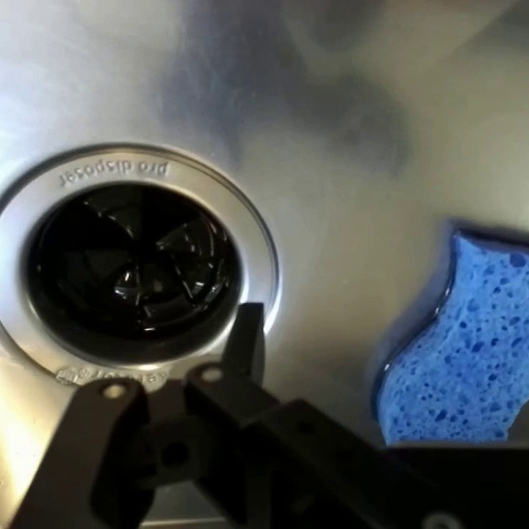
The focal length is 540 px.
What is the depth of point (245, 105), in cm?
19.9
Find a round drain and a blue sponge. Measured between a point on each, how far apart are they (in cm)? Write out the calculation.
Round drain: pixel (128, 254), depth ≈ 25.2 cm
Blue sponge: pixel (465, 375), depth ≈ 25.0 cm
Offset in the image plane ≈ 16.7 cm
Depth offset = 25.2 - 25.0 = 0.2 cm
Total distance = √(offset in the image plane² + depth offset²) = √(16.7² + 0.2²) = 16.7 cm
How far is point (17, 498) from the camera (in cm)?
25.9
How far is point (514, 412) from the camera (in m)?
0.27
